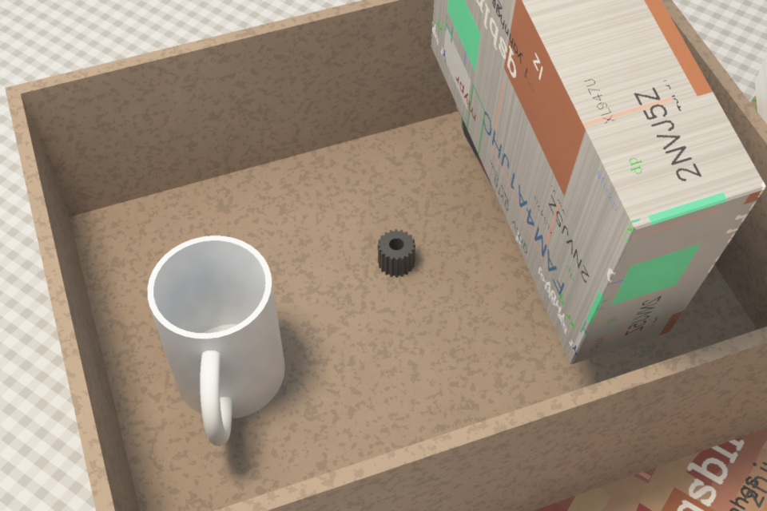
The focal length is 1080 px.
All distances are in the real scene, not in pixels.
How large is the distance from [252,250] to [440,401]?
5.76 inches

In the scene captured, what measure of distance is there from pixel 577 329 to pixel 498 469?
8.0 cm

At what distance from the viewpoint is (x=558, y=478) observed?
1.878 ft

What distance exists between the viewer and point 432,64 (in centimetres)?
72.3

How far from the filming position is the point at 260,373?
1.986ft

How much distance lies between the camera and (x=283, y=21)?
656 mm

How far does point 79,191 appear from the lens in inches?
27.60

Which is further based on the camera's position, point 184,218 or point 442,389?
point 184,218

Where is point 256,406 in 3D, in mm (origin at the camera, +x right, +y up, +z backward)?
(-74, -89, -629)

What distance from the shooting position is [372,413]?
0.631 m

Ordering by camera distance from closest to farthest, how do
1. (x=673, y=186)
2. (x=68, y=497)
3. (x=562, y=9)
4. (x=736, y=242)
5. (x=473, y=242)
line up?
1. (x=673, y=186)
2. (x=562, y=9)
3. (x=68, y=497)
4. (x=736, y=242)
5. (x=473, y=242)

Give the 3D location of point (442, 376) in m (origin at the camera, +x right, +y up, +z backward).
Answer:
(0.035, -0.073, -0.646)

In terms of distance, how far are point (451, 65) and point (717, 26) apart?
0.991 ft

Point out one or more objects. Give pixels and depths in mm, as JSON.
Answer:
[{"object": "gear", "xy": [396, 253], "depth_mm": 674}]

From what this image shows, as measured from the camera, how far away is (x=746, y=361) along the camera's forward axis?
0.534m

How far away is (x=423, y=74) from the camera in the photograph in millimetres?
728

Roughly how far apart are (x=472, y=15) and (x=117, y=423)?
304 mm

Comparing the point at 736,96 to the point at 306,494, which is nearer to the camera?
the point at 306,494
